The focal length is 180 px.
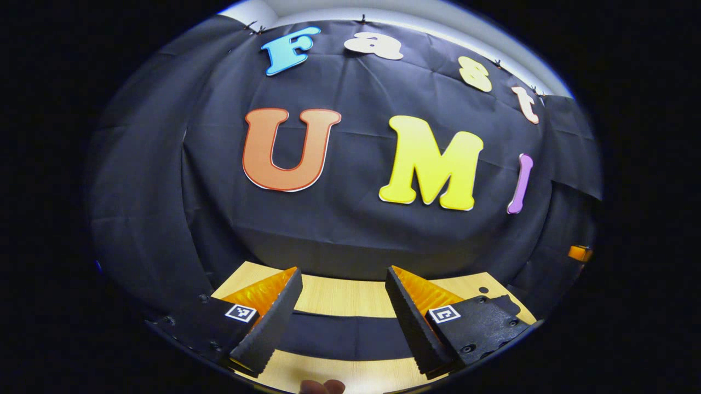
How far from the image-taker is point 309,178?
1.550 feet

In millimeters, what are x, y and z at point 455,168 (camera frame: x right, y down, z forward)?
(330, -116, 474)

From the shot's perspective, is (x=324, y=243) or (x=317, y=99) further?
(x=324, y=243)

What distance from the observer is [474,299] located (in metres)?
0.064

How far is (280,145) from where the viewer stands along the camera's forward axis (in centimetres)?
44.6

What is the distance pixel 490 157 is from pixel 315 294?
2.610 feet

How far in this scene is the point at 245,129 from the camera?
427 mm

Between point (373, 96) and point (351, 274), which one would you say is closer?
point (373, 96)

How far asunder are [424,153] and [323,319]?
0.596 metres

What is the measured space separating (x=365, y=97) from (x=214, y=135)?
1.647ft

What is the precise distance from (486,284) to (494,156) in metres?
0.614

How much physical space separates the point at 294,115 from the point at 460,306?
0.545 metres

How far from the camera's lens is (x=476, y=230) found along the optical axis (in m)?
0.527

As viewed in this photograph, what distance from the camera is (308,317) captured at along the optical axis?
0.353m

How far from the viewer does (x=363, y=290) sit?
0.519m

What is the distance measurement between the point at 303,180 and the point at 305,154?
0.085 m

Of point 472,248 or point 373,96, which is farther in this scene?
point 472,248

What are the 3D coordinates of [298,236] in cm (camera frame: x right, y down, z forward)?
(-16.1, 12.5, 51.1)

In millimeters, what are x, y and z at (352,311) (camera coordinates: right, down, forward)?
(5, 362, 413)

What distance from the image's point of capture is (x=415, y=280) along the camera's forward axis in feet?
0.356

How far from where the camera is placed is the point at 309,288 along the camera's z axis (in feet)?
1.620
